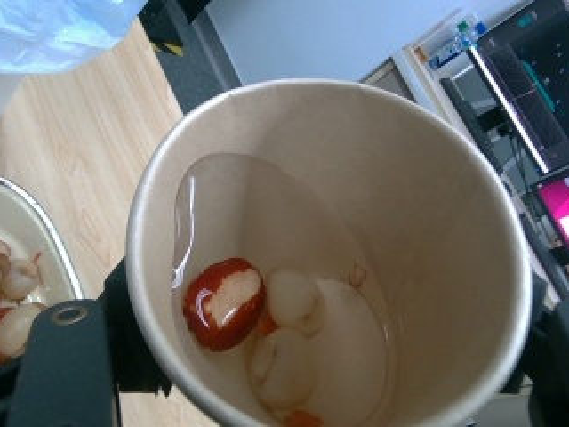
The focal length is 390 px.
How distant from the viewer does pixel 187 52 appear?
1.666m

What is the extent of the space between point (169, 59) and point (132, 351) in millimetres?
1685

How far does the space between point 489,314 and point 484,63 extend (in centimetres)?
182.7

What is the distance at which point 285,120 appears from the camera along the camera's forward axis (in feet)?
0.353

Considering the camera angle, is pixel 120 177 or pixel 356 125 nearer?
pixel 356 125

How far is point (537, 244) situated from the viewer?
145.3 cm

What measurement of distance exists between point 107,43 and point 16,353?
18.2 centimetres

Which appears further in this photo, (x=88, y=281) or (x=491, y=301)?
(x=88, y=281)

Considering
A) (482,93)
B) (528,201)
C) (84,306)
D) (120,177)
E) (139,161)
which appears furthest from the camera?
(482,93)

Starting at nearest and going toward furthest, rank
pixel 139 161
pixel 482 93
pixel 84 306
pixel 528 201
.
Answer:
pixel 84 306
pixel 139 161
pixel 528 201
pixel 482 93

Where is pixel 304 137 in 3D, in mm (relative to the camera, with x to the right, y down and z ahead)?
(6, -22, 114)

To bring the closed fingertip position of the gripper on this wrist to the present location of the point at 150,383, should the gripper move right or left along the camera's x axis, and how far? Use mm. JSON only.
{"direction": "left", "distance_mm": 32}

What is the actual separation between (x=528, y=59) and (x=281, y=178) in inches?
70.63

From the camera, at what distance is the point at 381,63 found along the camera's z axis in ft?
4.584

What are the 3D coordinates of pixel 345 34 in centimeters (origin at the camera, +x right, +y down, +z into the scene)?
(22.7, -66.5, 144.1)

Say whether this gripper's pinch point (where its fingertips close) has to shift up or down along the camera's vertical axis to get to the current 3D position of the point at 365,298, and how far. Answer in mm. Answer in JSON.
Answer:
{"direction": "down", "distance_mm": 22}

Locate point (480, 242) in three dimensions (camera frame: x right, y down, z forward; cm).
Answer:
(4.3, 0.6, 8.6)

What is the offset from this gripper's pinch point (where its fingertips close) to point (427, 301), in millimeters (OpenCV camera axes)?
(32, 14, -11)

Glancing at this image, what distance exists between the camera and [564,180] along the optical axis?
1497 mm

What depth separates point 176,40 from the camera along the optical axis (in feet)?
5.324

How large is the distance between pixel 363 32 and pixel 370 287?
1.463 metres

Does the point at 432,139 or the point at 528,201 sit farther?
the point at 528,201

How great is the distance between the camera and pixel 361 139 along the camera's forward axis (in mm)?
109

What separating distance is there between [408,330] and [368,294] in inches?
1.05

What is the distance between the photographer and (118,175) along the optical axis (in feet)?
1.346

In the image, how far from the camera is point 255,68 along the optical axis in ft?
5.526

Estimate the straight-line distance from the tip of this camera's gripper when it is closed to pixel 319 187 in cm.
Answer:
2.4
